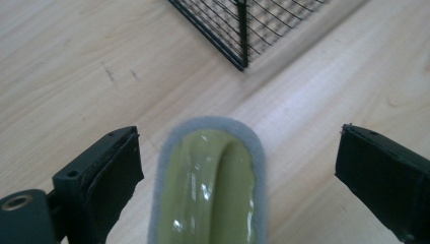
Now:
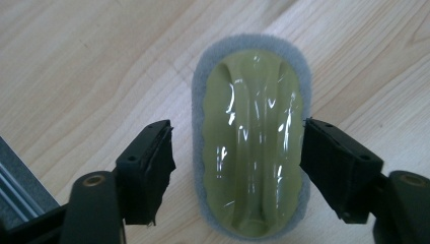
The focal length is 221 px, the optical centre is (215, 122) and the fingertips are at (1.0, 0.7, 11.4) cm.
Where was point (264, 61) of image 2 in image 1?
[211, 140]
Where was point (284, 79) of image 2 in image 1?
[232, 157]
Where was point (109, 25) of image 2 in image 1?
[105, 104]
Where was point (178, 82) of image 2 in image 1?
[153, 153]
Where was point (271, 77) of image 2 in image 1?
[212, 155]
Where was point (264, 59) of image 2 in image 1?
[212, 138]
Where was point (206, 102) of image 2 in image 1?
[167, 173]
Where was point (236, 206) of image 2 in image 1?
out of view
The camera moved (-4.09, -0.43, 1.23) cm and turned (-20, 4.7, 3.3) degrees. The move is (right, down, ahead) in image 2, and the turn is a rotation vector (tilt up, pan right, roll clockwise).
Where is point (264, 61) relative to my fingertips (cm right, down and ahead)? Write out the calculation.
In image 1: (211, 140)
Lens distortion: small
Corrected for the turn = (211, 140) rotated by (20, -4.7, -3.3) degrees = (191, 62)
Shift in x = 191 - 264 = -73 px
Pixels from centre = 191 - 215 = -24 px
Depth = (focal length * move right - pixels from centre * move ahead) / shift = (221 * (-4.09) - (-24) * 1.23) / (-73) = (-903.89 - (-29.52)) / (-73) = -874.37 / (-73) = 12.0 cm
Right of the camera = (x - centre x) * depth / focal length = (264 - 215) * 12.0 / 221 = 2.7 cm
Down from the camera = (y - centre y) * depth / focal length = (61 - 122) * 12.0 / 221 = -3.3 cm
From the fingertips = (right, down, depth) - fingertips = (2.7, -3.3, 12.0) - (1.0, 0.7, 11.4) = (1.7, -4.0, 0.6) cm
Between the fingers? no
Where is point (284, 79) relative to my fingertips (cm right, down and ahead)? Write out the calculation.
In image 1: (232, 157)
Lens distortion: small
Corrected for the turn = (232, 157) rotated by (20, -4.7, -3.3) degrees = (213, 79)
Shift in x = 213 - 284 = -71 px
Pixels from centre = 213 - 215 = -2 px
Depth = (focal length * move right - pixels from centre * move ahead) / shift = (221 * (-4.09) - (-2) * 1.23) / (-71) = (-903.89 - (-2.46)) / (-71) = -901.43 / (-71) = 12.7 cm
Right of the camera = (x - centre x) * depth / focal length = (284 - 215) * 12.7 / 221 = 4.0 cm
Down from the camera = (y - centre y) * depth / focal length = (79 - 122) * 12.7 / 221 = -2.5 cm
From the fingertips = (right, down, depth) - fingertips = (4.0, -2.5, 12.7) - (1.0, 0.7, 11.4) = (3.0, -3.2, 1.3) cm
Between the fingers? no
